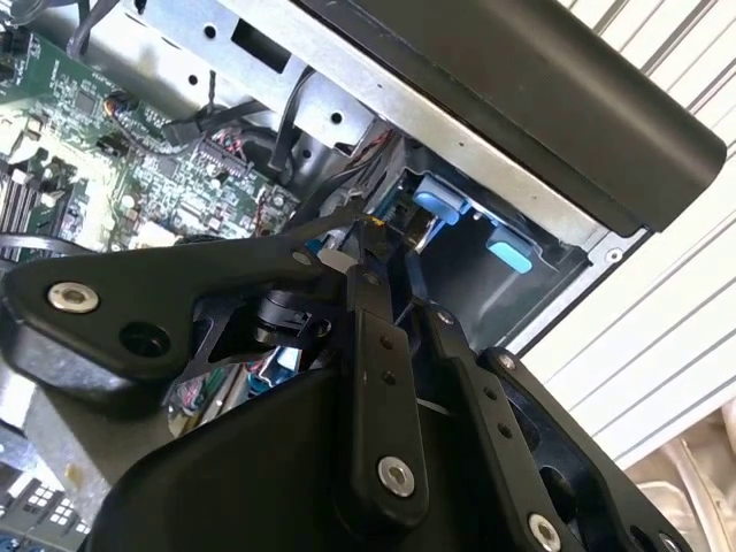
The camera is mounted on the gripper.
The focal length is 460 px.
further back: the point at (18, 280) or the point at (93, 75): the point at (93, 75)
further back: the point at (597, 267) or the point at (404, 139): the point at (404, 139)
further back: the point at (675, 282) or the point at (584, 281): the point at (675, 282)
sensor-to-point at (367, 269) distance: 0.13 m
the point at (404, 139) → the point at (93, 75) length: 0.21 m
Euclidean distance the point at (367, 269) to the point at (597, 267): 0.08 m
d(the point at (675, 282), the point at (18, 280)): 0.38 m
